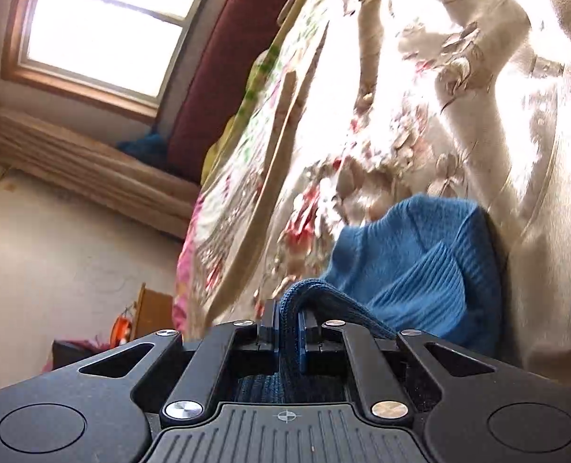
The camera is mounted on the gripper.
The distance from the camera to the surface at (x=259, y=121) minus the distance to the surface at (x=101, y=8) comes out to -0.826 m.
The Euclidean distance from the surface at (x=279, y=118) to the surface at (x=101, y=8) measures 2.105 m.
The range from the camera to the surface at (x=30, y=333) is 1.633 m.
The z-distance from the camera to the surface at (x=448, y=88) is 0.261 m.
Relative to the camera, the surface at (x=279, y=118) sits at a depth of 0.765 m.
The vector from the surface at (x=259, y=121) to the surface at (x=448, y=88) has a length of 0.804 m.
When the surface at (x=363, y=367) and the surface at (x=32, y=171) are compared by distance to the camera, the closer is the surface at (x=363, y=367).
